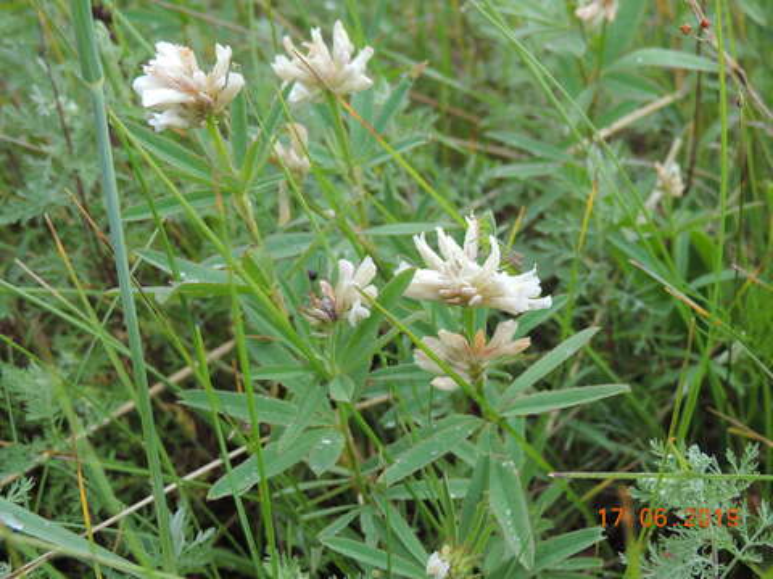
How far is the pointed leaflet seen at [562, 399] from where the picture was taken? Tell me briefly. Answer: Roughly 30.1 cm.
How far is point [606, 330] from where the picture was taken? Tell me briefly. Answer: Roughly 41.3 cm.
How far is the white clover flower seen at [472, 277] from where the picture was taken? Tell me briefly. Answer: Roughly 28.5 cm.
